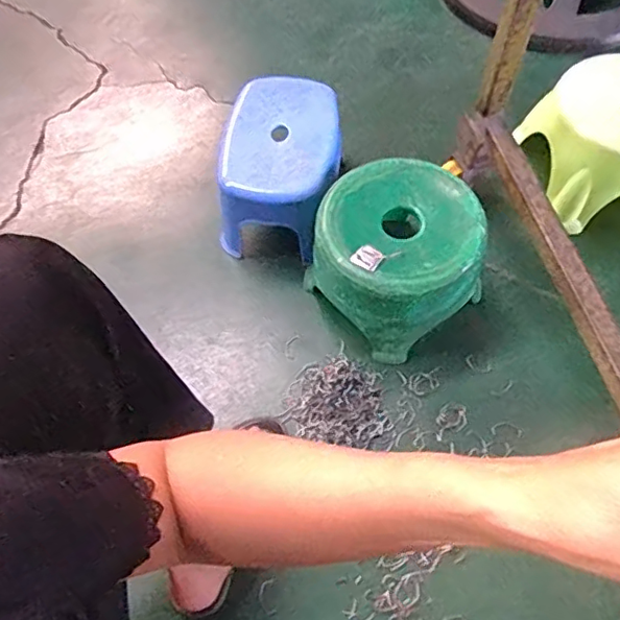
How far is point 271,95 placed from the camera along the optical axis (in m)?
0.888

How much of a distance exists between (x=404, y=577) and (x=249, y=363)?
1.093 ft

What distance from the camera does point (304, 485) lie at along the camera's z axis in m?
0.284

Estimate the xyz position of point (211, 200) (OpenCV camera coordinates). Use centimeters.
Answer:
(-16.1, -17.8, 96.7)

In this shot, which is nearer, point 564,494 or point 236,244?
point 564,494

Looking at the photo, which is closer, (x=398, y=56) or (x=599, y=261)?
(x=599, y=261)

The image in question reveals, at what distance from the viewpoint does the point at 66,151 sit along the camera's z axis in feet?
3.411

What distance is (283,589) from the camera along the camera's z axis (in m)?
0.684

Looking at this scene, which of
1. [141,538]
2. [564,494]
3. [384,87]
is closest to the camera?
[564,494]

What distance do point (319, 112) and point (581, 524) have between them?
0.749 m

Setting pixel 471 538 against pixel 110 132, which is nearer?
pixel 471 538

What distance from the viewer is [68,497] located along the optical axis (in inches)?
10.27

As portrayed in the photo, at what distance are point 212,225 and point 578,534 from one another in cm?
80.3

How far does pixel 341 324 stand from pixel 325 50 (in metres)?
0.658

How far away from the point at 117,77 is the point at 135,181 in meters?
0.268

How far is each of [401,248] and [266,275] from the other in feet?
0.809

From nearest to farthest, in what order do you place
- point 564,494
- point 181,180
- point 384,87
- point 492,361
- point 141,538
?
point 564,494 < point 141,538 < point 492,361 < point 181,180 < point 384,87

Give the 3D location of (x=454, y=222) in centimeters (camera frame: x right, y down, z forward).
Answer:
(18.0, -10.8, 73.9)

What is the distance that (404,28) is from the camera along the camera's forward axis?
123.6 centimetres

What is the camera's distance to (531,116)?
994 mm

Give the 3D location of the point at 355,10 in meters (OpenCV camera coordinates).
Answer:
(0.096, -0.632, 1.255)

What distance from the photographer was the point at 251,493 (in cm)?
29.6

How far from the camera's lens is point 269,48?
1227 millimetres
